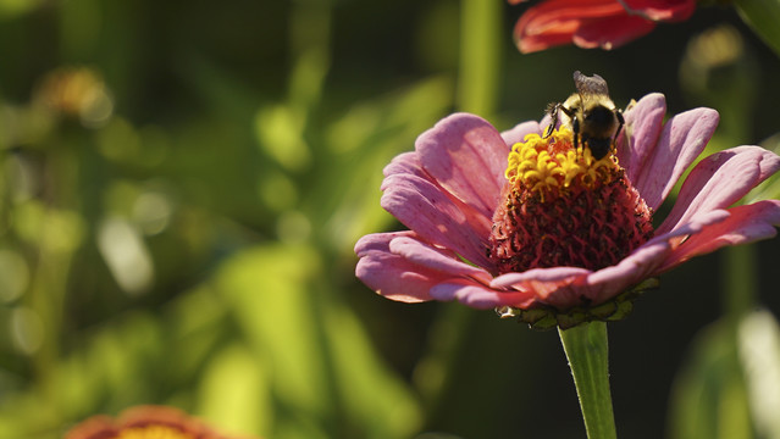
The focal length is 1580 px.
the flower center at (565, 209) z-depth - 23.0 cm
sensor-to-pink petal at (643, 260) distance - 19.5 cm
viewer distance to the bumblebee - 22.3 cm
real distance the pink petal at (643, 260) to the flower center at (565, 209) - 3.6 cm
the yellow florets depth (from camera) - 23.2 cm
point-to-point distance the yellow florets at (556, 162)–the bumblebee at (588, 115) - 1.1 cm
